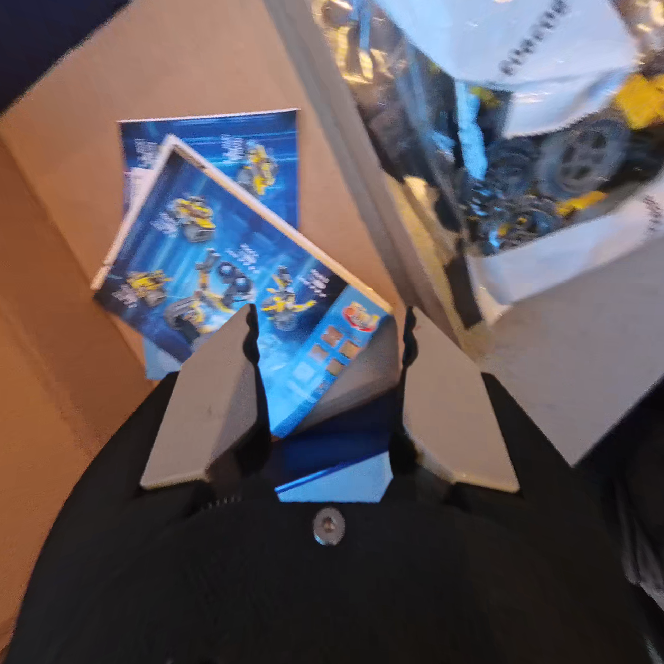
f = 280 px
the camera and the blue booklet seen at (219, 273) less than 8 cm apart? no
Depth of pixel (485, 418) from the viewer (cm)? 7
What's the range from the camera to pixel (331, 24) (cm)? 15
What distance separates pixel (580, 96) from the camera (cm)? 11
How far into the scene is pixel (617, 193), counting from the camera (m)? 0.14
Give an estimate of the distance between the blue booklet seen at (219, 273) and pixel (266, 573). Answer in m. 0.19
